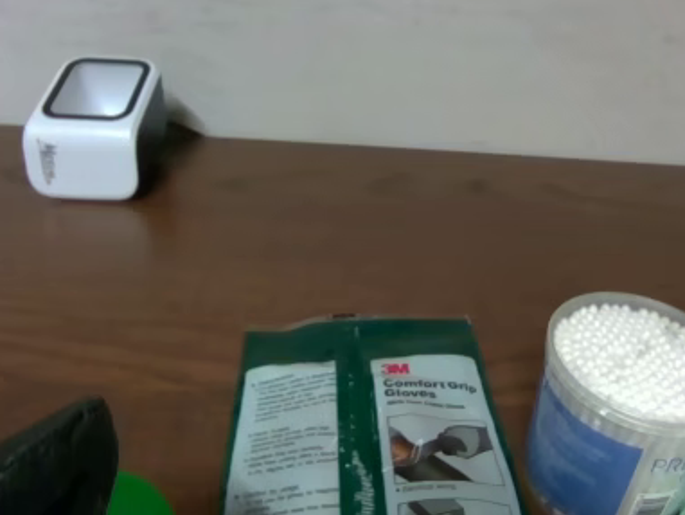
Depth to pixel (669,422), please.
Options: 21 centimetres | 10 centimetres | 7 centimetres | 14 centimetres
21 centimetres
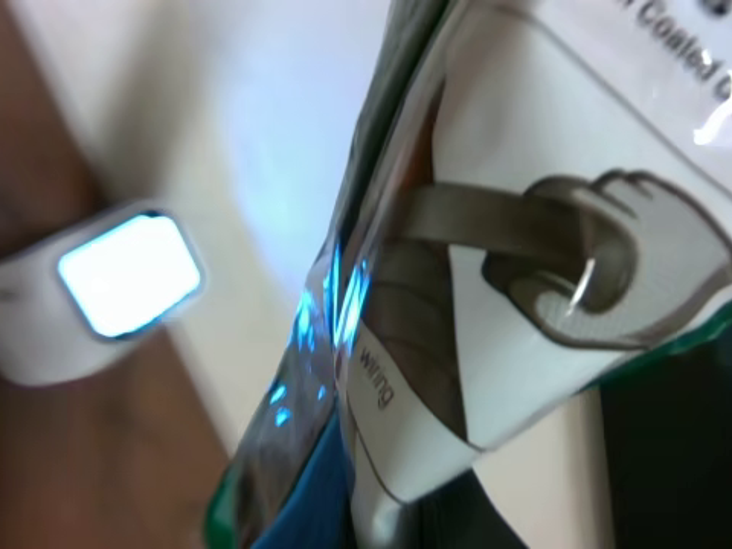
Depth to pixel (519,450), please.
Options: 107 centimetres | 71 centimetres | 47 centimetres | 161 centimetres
47 centimetres
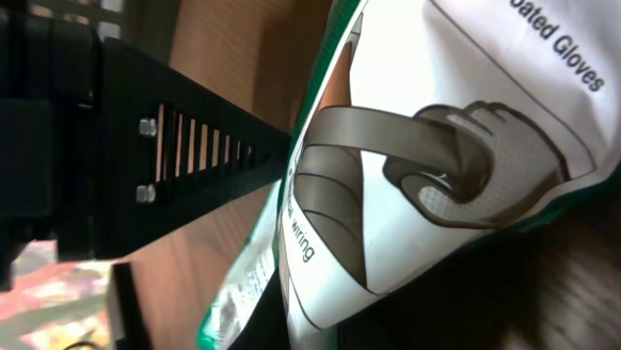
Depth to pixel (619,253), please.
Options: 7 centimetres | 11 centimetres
7 centimetres
